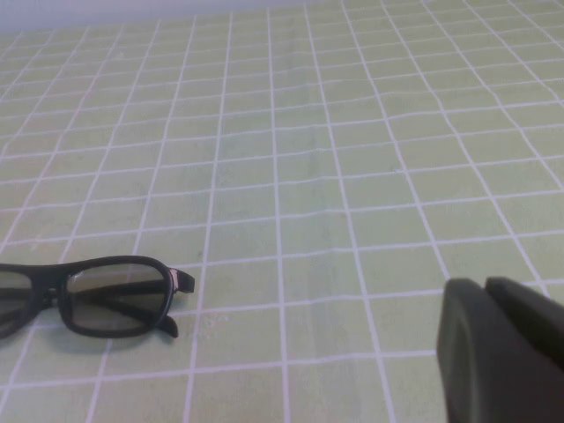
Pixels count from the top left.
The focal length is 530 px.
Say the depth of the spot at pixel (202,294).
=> 32.4 centimeters.
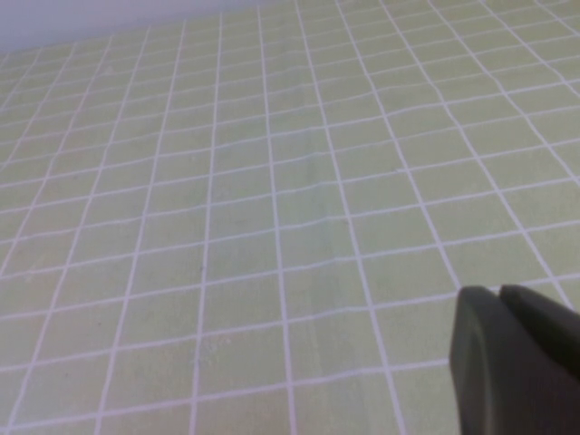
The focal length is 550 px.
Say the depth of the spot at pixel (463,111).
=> 45.2 centimeters.
